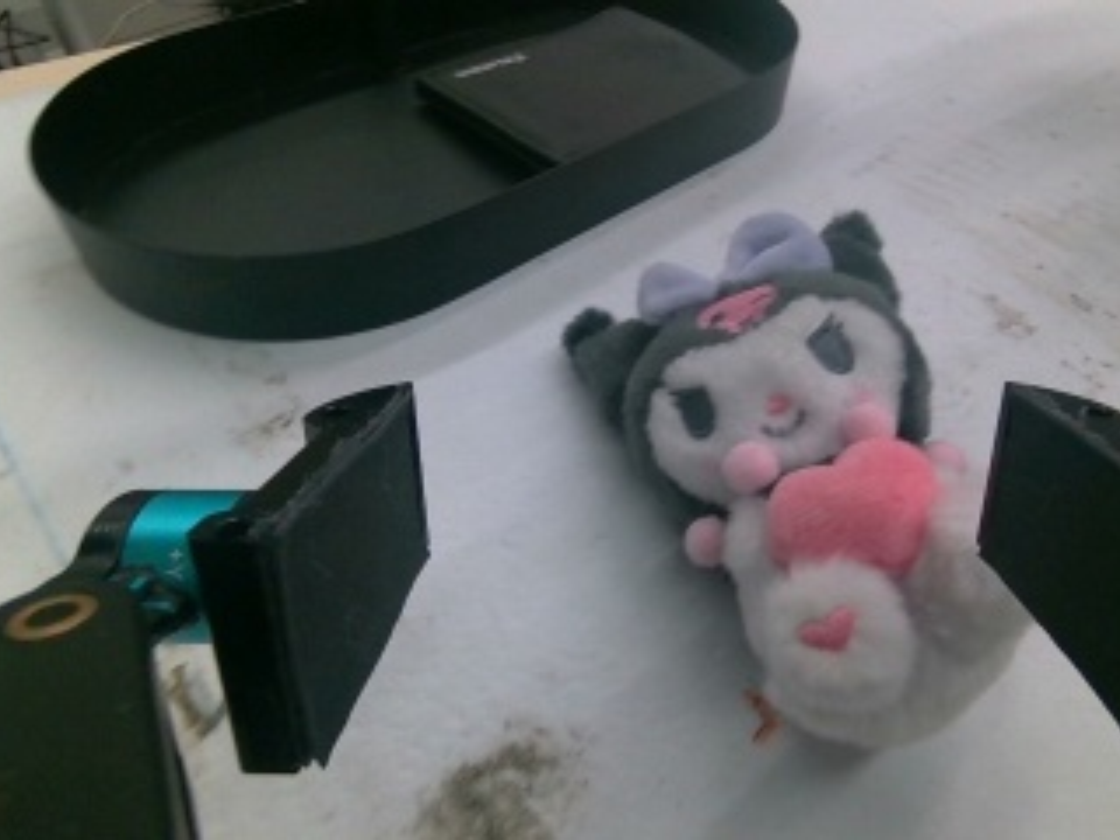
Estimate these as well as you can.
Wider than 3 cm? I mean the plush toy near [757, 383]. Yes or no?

Yes.

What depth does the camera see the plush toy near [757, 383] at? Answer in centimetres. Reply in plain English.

Looking through the camera, the plush toy near [757, 383] is about 14.9 cm away.

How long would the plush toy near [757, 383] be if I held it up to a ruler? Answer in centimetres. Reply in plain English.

The estimated length of the plush toy near [757, 383] is 10.2 cm.

